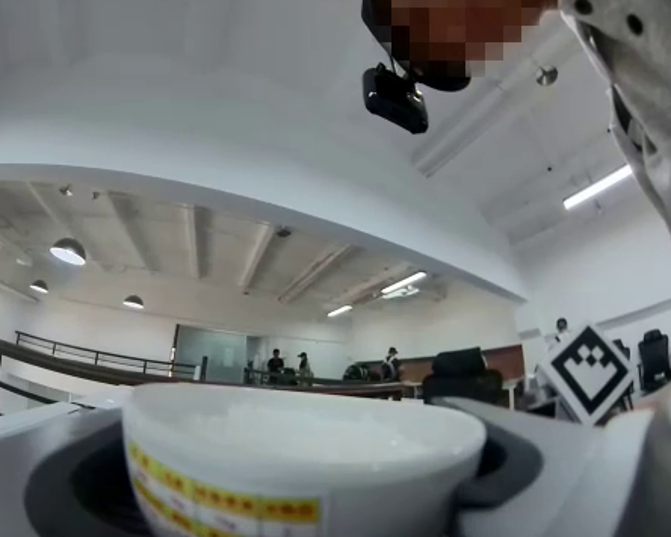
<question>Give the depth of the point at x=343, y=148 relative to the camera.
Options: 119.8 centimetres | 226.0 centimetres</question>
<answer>226.0 centimetres</answer>
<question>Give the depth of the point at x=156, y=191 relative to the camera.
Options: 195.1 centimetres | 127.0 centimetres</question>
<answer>127.0 centimetres</answer>
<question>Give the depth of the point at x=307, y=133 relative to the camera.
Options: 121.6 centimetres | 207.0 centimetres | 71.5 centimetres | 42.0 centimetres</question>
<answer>207.0 centimetres</answer>
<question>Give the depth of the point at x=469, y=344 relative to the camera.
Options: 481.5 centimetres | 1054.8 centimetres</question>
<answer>481.5 centimetres</answer>
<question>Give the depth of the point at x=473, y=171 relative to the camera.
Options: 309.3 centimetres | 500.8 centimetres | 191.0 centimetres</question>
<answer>309.3 centimetres</answer>
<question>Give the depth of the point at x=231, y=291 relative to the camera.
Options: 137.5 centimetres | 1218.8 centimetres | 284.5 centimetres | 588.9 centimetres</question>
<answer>588.9 centimetres</answer>
